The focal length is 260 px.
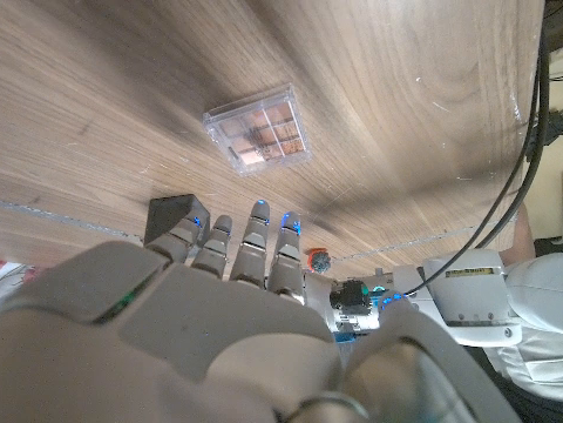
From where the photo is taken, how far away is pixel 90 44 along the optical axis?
0.15 m

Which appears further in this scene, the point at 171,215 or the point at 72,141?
the point at 171,215

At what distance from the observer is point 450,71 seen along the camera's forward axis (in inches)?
7.29

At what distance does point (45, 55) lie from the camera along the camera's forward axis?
5.92 inches

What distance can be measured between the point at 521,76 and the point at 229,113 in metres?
0.21

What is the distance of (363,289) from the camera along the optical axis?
276 mm

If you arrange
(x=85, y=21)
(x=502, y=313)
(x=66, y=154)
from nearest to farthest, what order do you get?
(x=85, y=21)
(x=66, y=154)
(x=502, y=313)

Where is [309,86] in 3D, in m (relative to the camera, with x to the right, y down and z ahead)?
(0.018, -0.079, 0.185)

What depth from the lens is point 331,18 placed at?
148 mm

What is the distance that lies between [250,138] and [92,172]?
0.534 ft

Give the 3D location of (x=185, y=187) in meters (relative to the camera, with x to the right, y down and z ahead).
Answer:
(-0.105, -0.024, 0.282)

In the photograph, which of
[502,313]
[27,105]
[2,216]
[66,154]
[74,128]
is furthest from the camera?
[2,216]

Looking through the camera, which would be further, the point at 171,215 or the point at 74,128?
the point at 171,215

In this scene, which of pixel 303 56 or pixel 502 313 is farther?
pixel 502 313

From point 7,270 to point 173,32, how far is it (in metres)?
0.57

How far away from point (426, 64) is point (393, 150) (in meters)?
0.09

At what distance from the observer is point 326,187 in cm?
30.5

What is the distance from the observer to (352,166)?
0.27 metres

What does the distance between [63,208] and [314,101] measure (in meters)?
0.31

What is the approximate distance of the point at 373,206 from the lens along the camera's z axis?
1.165ft

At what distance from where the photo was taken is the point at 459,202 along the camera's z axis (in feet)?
1.21

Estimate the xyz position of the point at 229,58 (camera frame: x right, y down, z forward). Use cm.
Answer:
(-3.2, -8.6, 16.2)

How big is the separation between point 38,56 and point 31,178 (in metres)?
0.15
